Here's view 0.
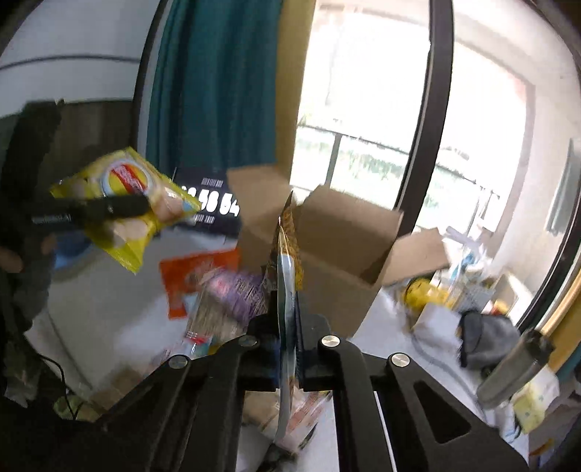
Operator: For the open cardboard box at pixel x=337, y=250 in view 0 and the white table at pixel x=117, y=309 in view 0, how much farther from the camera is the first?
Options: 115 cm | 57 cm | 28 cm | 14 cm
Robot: 28 cm
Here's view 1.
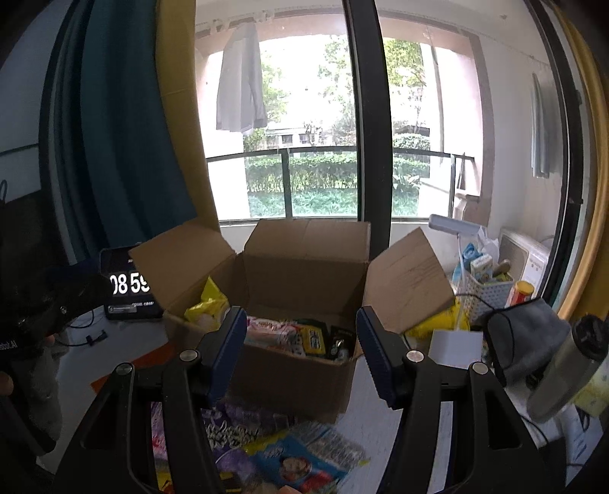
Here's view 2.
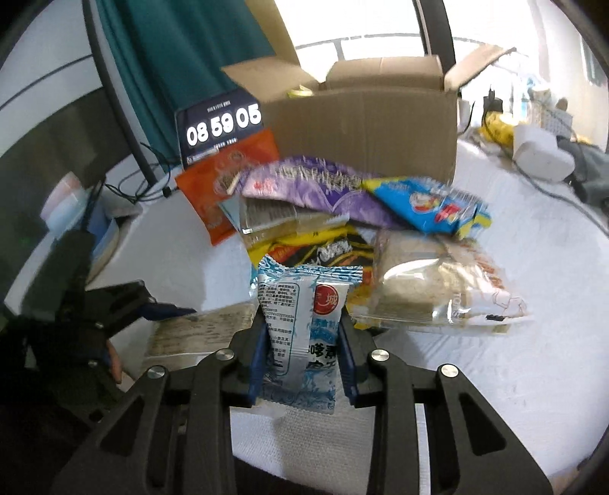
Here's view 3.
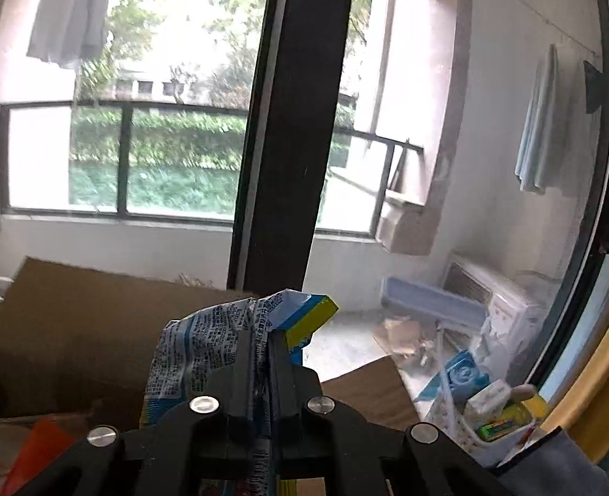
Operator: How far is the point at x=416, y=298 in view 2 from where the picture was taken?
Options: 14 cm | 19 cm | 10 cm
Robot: 10 cm
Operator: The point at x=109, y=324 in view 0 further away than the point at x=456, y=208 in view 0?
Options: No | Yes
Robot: No
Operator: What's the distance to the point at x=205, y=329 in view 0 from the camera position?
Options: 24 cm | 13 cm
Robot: 24 cm
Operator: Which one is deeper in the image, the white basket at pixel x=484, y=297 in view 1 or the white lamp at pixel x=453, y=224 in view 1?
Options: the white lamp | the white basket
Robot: the white lamp
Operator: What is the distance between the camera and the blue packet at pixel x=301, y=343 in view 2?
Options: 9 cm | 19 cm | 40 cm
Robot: 9 cm
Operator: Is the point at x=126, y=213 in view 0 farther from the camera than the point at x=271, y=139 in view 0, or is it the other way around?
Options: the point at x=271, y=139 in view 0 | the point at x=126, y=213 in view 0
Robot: the point at x=271, y=139 in view 0
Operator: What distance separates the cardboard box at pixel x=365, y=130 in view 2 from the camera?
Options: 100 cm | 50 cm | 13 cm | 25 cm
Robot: 25 cm
